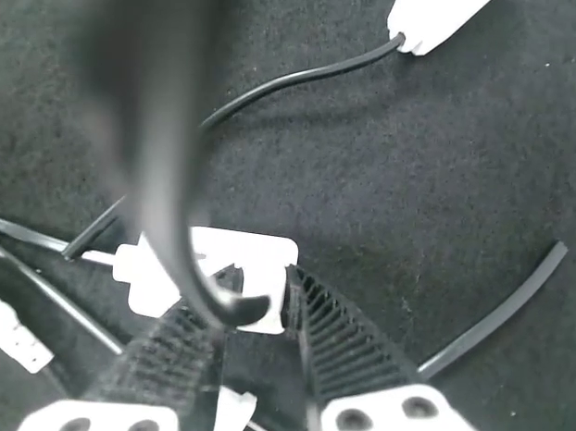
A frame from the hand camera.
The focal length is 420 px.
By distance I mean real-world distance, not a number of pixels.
Q: distance point <244, 413> and point <482, 187>
A: 10.8 centimeters.
Q: At what distance from the camera does point <543, 23> appear?
A: 13.9 centimeters.
Q: how far away is point <347, 244> from point <543, 23>
A: 9.8 centimeters.
